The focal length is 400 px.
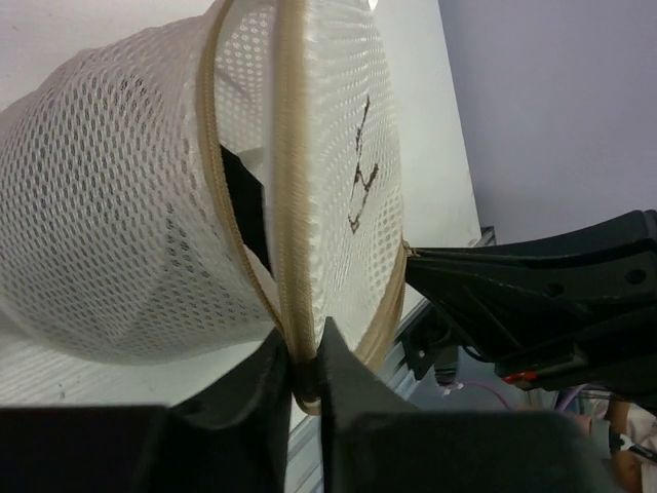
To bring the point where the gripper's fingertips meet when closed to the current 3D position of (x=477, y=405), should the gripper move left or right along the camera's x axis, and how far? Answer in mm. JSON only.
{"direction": "right", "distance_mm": 20}

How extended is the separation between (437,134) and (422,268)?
0.460 meters

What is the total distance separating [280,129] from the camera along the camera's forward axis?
9.3 cm

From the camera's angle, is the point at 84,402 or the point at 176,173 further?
the point at 84,402

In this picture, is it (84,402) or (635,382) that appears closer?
(635,382)

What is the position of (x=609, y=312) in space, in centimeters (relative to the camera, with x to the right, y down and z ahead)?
(12.8, 2.9, 18.4)

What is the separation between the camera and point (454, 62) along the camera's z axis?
0.710m

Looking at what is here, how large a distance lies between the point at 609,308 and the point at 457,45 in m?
0.651

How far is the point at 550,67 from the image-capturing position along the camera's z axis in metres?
0.636

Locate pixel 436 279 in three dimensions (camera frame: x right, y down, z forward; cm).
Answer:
(5.7, 1.7, 22.2)

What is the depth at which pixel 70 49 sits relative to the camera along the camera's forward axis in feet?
0.755

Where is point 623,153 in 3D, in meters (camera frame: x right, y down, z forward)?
(0.454, -0.151, 0.622)

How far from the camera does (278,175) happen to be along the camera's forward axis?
94 millimetres

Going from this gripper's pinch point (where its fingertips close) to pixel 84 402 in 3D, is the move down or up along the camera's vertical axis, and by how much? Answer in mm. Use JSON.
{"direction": "down", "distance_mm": 62}

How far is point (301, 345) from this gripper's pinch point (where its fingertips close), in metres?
0.042

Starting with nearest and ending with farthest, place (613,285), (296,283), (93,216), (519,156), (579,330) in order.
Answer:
(296,283) < (93,216) < (613,285) < (579,330) < (519,156)

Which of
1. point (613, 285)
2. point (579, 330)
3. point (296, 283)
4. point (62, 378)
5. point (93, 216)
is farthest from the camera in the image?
point (62, 378)

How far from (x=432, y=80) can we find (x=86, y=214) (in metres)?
0.602

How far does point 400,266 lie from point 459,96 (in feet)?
2.031

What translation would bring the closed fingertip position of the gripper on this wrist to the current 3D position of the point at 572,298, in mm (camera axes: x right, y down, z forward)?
(118, -2, 35)

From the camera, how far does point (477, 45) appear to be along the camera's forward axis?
681 millimetres

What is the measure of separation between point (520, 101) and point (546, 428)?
2.483ft

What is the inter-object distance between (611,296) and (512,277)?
4.2 centimetres

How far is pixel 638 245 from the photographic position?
178 millimetres

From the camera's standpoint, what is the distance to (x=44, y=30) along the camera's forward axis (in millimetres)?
221

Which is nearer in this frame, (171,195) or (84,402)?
(171,195)

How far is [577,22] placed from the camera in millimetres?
598
